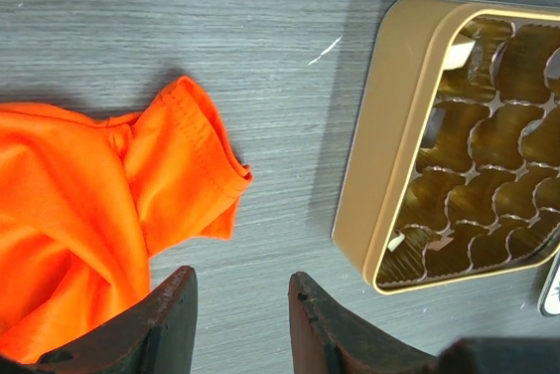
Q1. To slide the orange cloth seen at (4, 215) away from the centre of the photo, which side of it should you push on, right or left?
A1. Right

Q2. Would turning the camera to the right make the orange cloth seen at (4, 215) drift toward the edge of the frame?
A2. Yes

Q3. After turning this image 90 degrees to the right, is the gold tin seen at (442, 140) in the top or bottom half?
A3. Bottom

